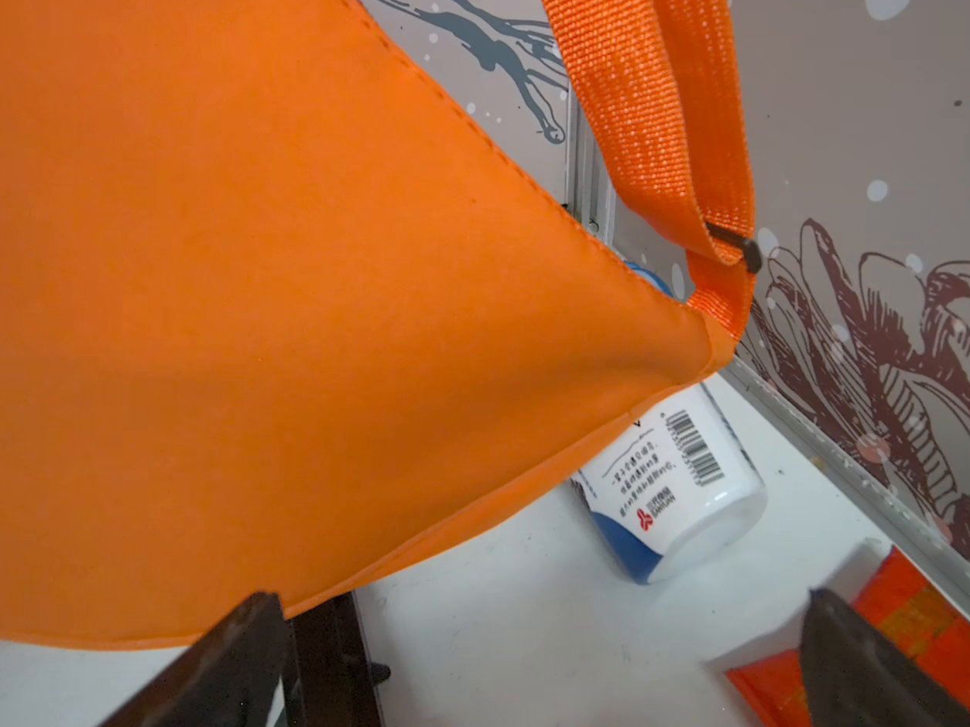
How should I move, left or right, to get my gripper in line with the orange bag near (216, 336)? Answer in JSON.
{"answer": "left"}
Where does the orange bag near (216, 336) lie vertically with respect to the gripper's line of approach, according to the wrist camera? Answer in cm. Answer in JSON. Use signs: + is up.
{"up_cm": 3.8}
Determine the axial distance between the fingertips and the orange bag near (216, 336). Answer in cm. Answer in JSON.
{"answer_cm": 3.0}
